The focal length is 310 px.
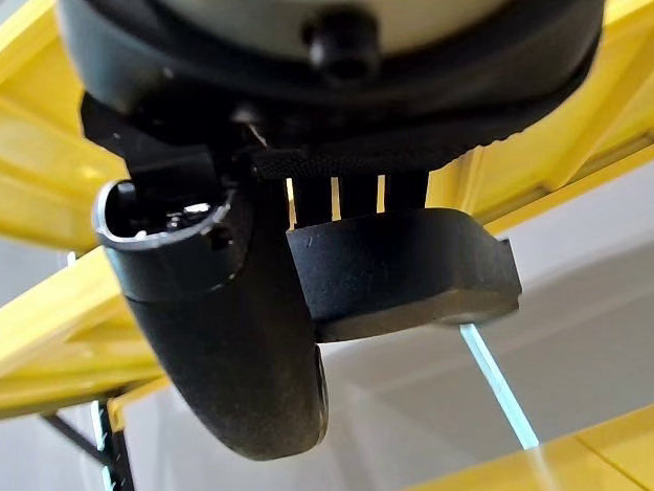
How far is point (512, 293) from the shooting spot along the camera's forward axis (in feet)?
0.361

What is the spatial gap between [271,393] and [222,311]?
28mm

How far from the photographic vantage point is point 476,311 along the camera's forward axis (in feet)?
0.335

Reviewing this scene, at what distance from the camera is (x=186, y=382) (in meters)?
0.067

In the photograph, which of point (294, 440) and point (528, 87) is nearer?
point (528, 87)

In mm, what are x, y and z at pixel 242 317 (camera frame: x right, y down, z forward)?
(-16, 14, 61)

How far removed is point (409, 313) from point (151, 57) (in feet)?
0.251

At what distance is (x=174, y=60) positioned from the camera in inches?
1.88

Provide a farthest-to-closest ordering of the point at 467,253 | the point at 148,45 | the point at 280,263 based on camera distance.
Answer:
the point at 467,253 → the point at 280,263 → the point at 148,45

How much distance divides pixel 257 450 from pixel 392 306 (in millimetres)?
51

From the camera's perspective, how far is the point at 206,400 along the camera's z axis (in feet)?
0.228

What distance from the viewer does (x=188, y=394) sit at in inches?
2.70

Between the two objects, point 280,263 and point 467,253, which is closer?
point 280,263

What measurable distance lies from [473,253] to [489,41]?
6.2cm

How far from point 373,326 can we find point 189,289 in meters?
0.050

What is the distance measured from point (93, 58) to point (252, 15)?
1.03 inches

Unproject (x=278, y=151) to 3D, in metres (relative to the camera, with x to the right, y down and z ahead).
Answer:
(-0.010, -0.019, 0.064)

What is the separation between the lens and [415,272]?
87mm

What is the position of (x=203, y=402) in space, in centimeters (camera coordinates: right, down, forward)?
(-2.8, 3.5, 7.0)

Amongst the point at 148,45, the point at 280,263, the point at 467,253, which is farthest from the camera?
the point at 467,253

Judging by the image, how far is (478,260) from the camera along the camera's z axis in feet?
0.318

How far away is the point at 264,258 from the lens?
0.063 m

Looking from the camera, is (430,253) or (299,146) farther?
(430,253)
